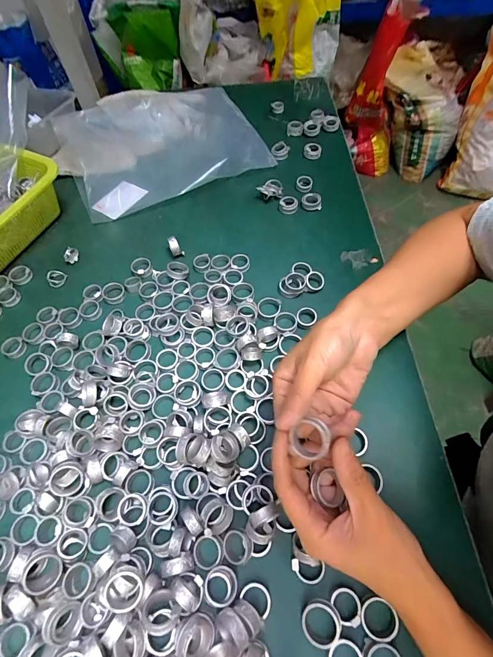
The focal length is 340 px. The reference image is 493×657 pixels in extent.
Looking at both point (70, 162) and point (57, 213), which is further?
point (70, 162)

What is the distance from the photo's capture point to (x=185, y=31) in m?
1.214

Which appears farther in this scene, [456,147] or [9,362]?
[456,147]

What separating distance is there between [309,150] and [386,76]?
1233 mm

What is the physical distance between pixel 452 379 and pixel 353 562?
3.493 feet

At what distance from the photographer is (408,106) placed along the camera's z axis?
1.466 m

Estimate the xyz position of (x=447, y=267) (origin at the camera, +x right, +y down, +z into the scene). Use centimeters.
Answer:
(19.2, -5.8, 32.1)

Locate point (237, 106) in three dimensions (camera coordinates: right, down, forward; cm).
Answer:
(-1.5, -39.5, 59.7)

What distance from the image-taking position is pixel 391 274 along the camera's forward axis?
12.27 inches

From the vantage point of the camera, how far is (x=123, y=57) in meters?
1.432

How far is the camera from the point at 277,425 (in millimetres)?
234

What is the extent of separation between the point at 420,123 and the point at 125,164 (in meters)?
1.476

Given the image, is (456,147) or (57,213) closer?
(57,213)

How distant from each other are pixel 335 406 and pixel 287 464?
2.84 inches

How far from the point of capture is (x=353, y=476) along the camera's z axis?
21.7 centimetres

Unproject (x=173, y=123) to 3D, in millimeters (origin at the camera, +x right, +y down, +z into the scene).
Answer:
(-129, -360, 590)

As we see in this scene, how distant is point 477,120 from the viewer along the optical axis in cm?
139.1

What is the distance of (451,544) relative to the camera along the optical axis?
0.899 ft

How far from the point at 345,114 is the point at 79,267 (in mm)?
1444

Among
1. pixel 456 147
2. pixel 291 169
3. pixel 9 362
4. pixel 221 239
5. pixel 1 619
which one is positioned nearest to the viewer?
pixel 1 619

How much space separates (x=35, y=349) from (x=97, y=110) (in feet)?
1.384

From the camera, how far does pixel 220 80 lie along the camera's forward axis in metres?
1.353

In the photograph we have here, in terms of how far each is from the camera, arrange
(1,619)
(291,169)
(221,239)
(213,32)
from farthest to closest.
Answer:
1. (213,32)
2. (291,169)
3. (221,239)
4. (1,619)
